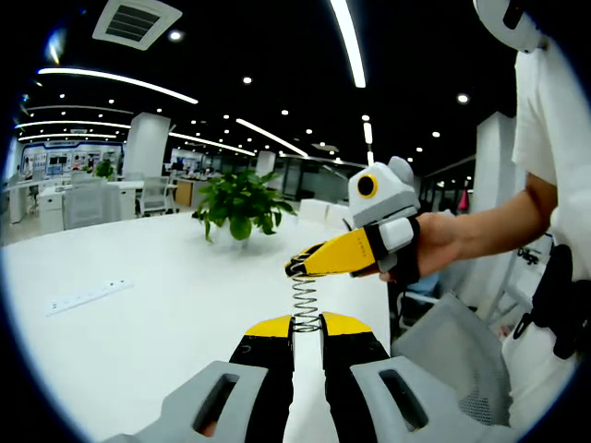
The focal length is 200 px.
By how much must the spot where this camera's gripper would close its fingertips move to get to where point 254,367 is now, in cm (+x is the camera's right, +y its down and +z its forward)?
(-2.1, -0.6, -5.9)

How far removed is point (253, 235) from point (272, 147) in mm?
5495

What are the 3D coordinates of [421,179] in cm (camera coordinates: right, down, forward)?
(390.4, -151.4, 547.0)

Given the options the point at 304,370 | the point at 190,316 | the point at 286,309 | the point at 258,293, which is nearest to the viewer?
the point at 304,370

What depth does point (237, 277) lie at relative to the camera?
51.2 centimetres

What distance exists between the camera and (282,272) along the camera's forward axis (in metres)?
0.594

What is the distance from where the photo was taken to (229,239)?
674 mm

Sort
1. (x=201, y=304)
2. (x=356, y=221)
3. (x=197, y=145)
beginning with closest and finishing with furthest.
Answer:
(x=356, y=221)
(x=201, y=304)
(x=197, y=145)

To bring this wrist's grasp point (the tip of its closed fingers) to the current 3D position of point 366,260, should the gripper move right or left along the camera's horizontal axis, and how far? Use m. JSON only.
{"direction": "right", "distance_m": 0.038}

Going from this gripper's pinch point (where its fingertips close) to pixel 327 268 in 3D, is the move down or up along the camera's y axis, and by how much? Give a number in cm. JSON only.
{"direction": "up", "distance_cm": 3.3}

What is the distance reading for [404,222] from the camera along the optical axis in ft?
0.471

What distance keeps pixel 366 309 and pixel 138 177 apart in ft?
13.175

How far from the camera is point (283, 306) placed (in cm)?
42.4

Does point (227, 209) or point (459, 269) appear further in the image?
point (459, 269)

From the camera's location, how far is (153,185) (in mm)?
2224

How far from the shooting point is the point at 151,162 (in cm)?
411.1

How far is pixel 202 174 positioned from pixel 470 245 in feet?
21.978

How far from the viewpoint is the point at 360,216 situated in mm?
225

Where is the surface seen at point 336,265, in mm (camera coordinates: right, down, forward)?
(21, 24, 117)

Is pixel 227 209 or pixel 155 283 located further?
pixel 227 209

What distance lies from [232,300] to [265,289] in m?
0.102

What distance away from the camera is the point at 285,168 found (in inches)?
224.35

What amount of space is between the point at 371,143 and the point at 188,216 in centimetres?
535.6

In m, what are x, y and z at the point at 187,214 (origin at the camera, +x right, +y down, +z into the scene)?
(-0.703, -0.067, 1.048)

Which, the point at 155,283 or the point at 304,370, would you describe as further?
the point at 155,283

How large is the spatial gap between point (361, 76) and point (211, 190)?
277.4 cm

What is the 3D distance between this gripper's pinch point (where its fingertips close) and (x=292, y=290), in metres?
0.409
